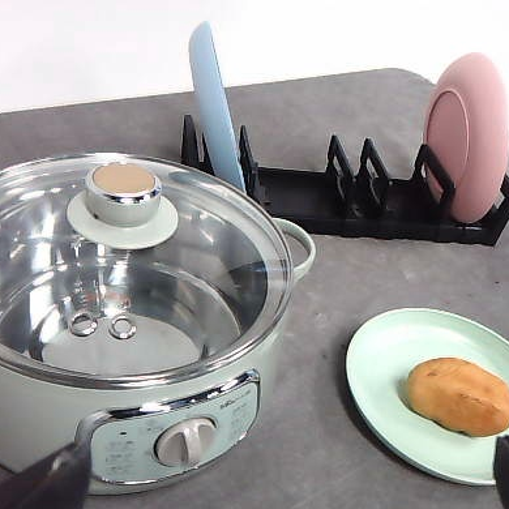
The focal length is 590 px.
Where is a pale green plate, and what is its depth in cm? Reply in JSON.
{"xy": [394, 339], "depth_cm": 60.6}
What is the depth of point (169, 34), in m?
0.870
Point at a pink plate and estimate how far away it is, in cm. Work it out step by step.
Position in the image: (467, 127)
Edges: (465, 55), (465, 222)
Apparent span = 222 - 55 = 167 px
Real span ~ 19.3 cm
Distance from the camera = focal length * real span / apparent span = 590 * 19.3 / 167 = 68.2 cm
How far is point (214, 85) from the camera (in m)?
0.569
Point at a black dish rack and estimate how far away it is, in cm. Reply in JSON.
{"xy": [333, 201], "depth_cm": 76.9}
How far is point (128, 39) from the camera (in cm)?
83.5
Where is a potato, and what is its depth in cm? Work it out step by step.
Position in the image: (453, 392)
Edges: (445, 427), (476, 365)
Apparent span = sqrt((476 - 445)**2 + (427 - 365)**2) = 69 px
Real span ~ 6.1 cm
Distance from the camera = focal length * real span / apparent span = 590 * 6.1 / 69 = 52.2 cm
